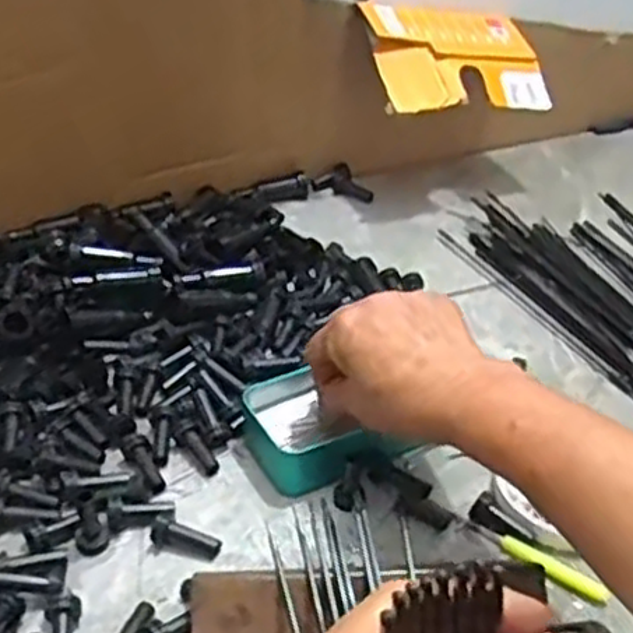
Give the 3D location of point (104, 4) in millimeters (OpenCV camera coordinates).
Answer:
(-156, -229, 675)

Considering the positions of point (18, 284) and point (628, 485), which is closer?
point (628, 485)

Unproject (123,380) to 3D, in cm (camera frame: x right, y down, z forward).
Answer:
(-12.7, 4.3, 58.7)

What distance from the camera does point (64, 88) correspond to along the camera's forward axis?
2.330 feet

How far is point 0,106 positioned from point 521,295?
43.1 cm

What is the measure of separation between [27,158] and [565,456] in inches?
20.89

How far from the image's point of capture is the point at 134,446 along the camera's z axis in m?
0.535

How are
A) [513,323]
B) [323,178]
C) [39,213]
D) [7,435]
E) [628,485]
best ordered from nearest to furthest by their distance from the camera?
[628,485] → [7,435] → [513,323] → [39,213] → [323,178]

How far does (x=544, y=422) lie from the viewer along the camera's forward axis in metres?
0.391

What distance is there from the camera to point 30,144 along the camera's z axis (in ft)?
2.388

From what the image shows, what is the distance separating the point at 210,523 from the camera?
19.65 inches

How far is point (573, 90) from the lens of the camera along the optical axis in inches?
39.56

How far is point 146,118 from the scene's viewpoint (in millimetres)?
747

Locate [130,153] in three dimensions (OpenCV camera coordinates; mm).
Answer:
(-156, -137, 762)

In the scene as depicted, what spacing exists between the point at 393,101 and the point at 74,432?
1.261ft

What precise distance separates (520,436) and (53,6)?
0.481 metres

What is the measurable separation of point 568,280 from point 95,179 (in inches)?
15.84

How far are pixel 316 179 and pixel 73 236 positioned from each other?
248mm

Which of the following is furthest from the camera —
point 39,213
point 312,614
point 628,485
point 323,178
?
point 323,178

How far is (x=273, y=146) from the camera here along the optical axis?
81.4 cm

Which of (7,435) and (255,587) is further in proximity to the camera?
(7,435)

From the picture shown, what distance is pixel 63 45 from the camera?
68.7cm
